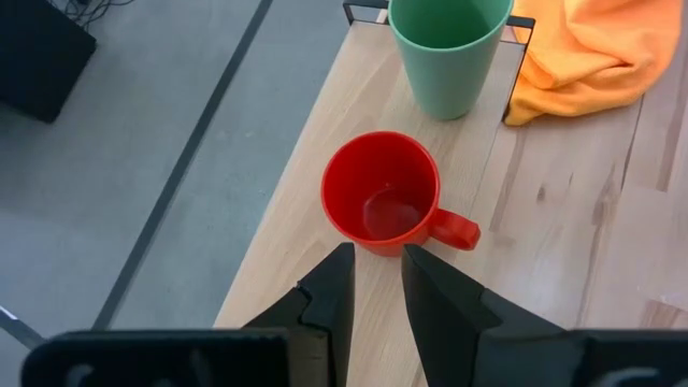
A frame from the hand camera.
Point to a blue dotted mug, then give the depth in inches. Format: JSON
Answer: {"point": null, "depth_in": null}
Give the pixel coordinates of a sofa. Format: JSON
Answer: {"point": null}
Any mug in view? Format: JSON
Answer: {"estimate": true}
